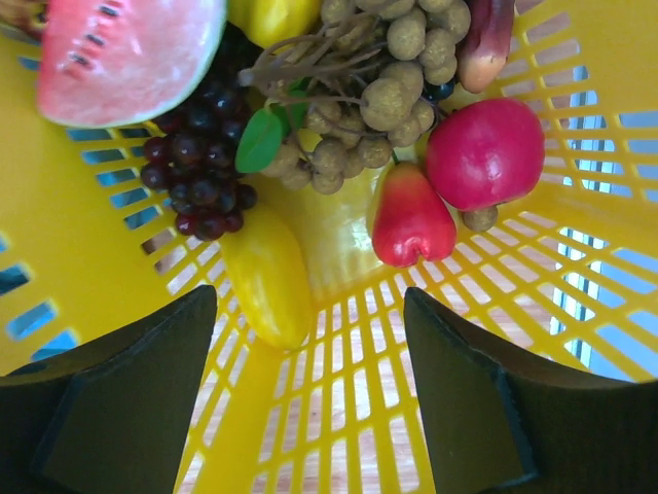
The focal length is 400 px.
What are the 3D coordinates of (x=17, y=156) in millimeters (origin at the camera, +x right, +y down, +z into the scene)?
(-147, -42, 189)

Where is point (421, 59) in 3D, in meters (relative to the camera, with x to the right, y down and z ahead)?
(0.055, -0.108, 0.231)

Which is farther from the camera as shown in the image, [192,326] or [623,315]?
[623,315]

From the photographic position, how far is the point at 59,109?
0.210 meters

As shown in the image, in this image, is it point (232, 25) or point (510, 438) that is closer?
point (510, 438)

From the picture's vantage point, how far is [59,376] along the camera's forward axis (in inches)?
2.61

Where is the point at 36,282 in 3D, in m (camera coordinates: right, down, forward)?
(-0.124, 0.016, 0.169)

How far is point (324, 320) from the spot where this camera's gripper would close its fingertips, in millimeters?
186

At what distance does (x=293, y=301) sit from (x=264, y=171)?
0.357 feet

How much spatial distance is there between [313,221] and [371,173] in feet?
0.204

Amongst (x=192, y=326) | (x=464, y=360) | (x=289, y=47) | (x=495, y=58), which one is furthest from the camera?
(x=495, y=58)

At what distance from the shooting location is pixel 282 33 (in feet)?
0.763

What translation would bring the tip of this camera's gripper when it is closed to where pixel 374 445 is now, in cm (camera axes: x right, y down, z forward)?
(3.0, 7.7, 4.3)

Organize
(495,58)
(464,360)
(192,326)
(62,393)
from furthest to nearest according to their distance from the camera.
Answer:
(495,58) > (192,326) > (464,360) > (62,393)

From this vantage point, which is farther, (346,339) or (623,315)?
(346,339)

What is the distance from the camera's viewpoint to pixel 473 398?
0.269ft

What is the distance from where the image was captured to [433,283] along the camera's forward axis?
0.298m

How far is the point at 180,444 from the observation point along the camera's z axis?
0.376ft

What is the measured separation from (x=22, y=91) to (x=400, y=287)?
271 millimetres

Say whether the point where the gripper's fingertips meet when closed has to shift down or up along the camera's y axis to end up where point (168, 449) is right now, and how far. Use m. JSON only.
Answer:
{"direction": "down", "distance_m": 0.035}

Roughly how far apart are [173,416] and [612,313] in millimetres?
198

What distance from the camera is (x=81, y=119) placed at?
0.213 meters

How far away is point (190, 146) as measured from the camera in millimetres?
233

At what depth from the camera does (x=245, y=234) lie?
29.1cm

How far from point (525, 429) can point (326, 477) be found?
15.6 centimetres

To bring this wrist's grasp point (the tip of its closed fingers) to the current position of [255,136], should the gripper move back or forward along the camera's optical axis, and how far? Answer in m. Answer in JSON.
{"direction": "forward", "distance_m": 0.055}

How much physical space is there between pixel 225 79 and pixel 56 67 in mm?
88
